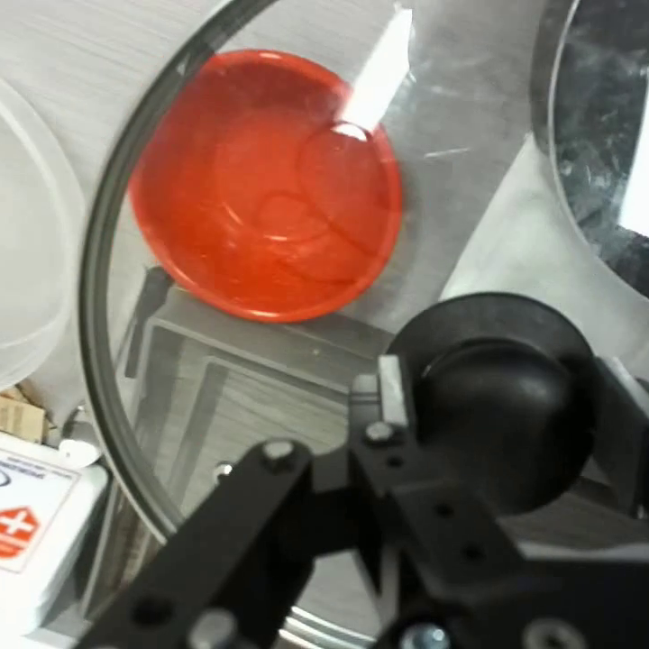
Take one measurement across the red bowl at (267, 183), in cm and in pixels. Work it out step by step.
Physical size ≈ 15.7 cm
Edge pixels: (203, 299), (345, 84)
Size in the image = sqrt((345 - 203)^2 + (299 - 84)^2) = 258 px
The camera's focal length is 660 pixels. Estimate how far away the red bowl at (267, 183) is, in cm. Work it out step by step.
Distance = focal length * physical size / size in the image = 660 * 15.7 / 258 = 40.2 cm
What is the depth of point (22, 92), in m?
0.434
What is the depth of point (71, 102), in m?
0.433
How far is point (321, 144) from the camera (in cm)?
41.2
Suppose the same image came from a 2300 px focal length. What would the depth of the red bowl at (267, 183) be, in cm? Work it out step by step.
Distance = focal length * physical size / size in the image = 2300 * 15.7 / 258 = 140.0 cm
